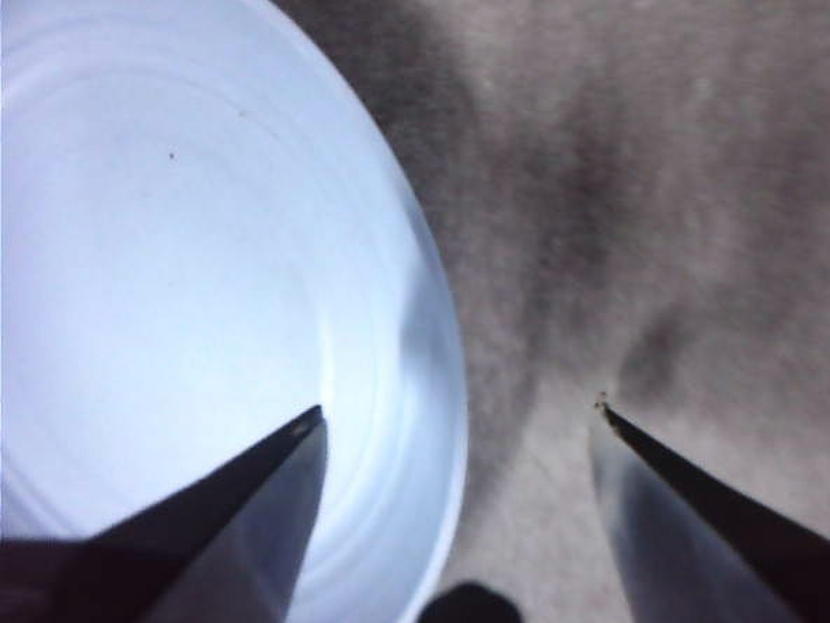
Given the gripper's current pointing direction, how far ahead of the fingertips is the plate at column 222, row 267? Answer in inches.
2.0
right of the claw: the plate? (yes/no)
no
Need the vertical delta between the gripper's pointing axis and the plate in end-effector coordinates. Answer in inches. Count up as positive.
+0.8
